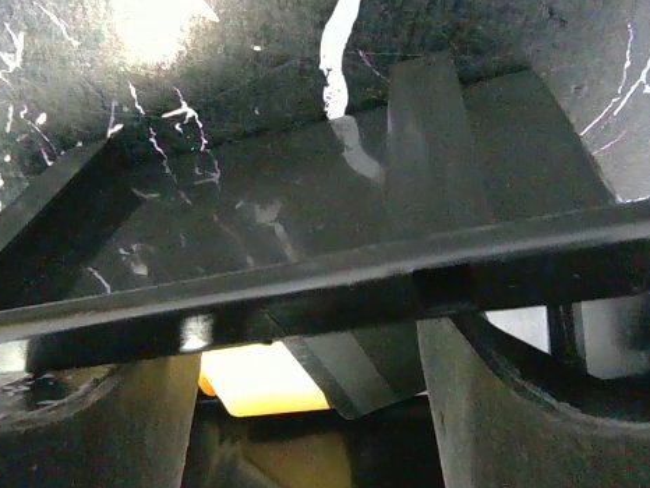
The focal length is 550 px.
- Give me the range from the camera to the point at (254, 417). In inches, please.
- 8.3 in
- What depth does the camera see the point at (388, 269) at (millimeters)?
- 70 mm
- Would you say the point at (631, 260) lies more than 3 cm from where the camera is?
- yep
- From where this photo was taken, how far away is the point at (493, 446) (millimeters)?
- 88 mm
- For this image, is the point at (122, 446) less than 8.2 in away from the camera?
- yep
